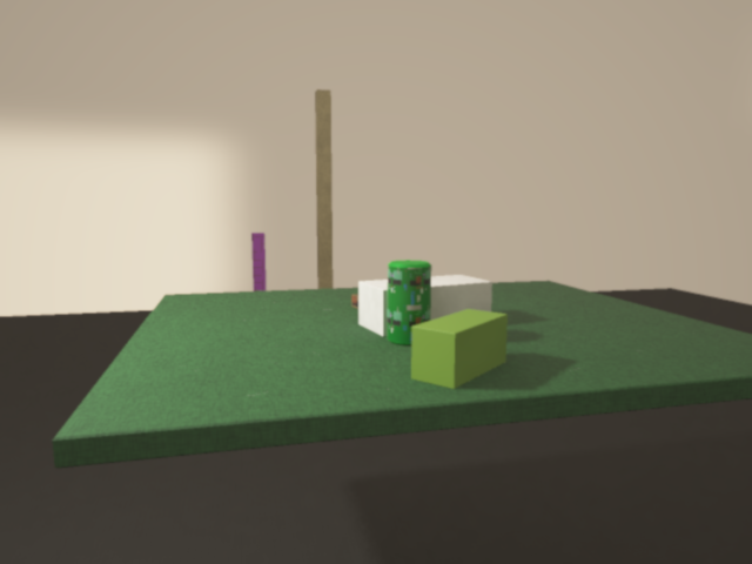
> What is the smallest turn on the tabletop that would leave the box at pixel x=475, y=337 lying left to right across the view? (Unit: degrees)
52
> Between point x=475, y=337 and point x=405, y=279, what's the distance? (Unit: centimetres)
17.4
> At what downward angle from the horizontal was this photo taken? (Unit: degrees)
8
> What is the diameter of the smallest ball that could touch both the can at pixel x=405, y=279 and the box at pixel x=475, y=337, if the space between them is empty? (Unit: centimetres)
7.5
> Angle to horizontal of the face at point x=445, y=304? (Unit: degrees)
90
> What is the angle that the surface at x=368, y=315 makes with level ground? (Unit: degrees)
90
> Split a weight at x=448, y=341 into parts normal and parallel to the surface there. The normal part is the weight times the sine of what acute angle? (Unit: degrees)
0
